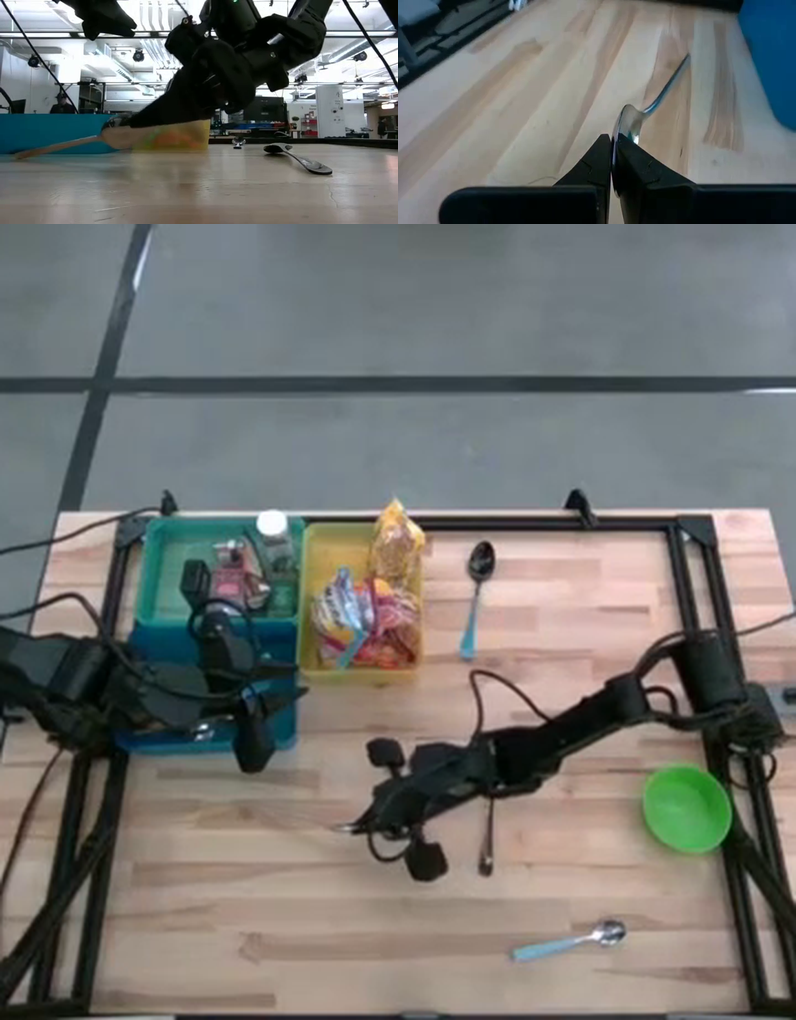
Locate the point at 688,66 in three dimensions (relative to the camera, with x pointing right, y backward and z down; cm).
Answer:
(10.5, -22.8, -4.9)

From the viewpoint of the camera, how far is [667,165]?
0.148 meters

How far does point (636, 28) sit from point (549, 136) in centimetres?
20.8

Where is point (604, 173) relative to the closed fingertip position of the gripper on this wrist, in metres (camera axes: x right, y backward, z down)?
(-0.008, 0.044, 0.002)

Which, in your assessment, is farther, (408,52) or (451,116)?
(408,52)

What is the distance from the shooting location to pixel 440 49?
0.253m

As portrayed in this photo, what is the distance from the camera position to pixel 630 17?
315 mm

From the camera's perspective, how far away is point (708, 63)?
232 millimetres

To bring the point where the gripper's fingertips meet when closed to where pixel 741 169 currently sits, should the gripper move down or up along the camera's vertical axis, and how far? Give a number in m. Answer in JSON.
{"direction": "down", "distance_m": 0.025}

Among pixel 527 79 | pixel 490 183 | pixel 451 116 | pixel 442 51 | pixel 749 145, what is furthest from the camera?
pixel 442 51

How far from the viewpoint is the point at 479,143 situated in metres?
0.161

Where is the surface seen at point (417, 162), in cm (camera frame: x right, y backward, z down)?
(-13.2, -15.0, 3.9)

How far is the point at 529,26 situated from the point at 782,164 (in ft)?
1.052

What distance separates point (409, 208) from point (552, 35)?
9.02 inches

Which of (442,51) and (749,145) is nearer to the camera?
(749,145)

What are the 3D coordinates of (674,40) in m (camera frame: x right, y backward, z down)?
(0.105, -0.267, -0.092)

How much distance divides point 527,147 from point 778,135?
0.673ft

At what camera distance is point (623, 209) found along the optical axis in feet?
0.277

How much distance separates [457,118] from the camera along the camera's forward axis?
178mm

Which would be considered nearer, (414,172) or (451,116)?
(414,172)

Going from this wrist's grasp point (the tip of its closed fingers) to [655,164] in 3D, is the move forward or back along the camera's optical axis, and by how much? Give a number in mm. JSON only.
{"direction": "back", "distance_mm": 38}

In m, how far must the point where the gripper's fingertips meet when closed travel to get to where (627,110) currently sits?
0.076

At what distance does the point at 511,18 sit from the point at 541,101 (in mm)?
195

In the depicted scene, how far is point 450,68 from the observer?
0.741 feet

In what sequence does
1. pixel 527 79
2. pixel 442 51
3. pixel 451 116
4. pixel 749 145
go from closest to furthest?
pixel 749 145 < pixel 451 116 < pixel 527 79 < pixel 442 51

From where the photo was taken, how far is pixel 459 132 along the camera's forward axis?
168 mm

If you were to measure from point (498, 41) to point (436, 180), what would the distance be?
186 mm
